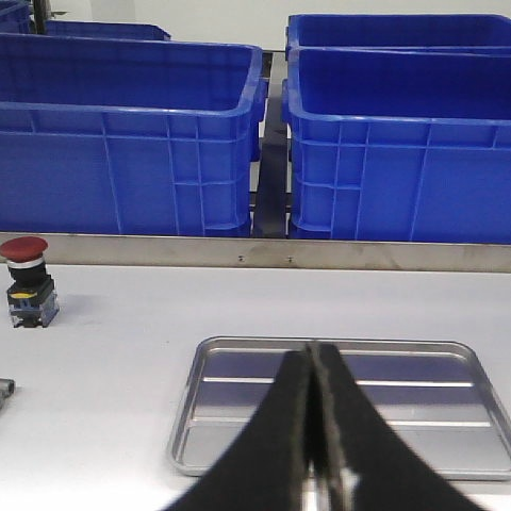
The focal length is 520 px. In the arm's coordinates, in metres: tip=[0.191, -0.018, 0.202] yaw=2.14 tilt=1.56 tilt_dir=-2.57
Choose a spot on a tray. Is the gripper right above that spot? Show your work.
Tray: at (431, 391)
Where the gripper would land: below the image
Error right in the image ≈ 0.103 m
Error up in the image ≈ 0.246 m
Image right, in the arm's axes = (cos(yaw), sin(yaw)) = (cos(2.14), sin(2.14)) = (-0.539, 0.842)
Image up, in the arm's axes = (-sin(yaw), cos(yaw)) = (-0.842, -0.539)
Move = error right · image right + error up · image up = 0.103 · (-0.539, 0.842) + 0.246 · (-0.842, -0.539) = (-0.263, -0.046) m
Goal = tip + move = (0.191, -0.018) + (-0.263, -0.046) = (-0.072, -0.064) m
Length of the move = √((-0.263)² + (-0.046)²) = 0.267 m
Lined up (within 0.02 m)? 0.267 ≥ 0.02, so no
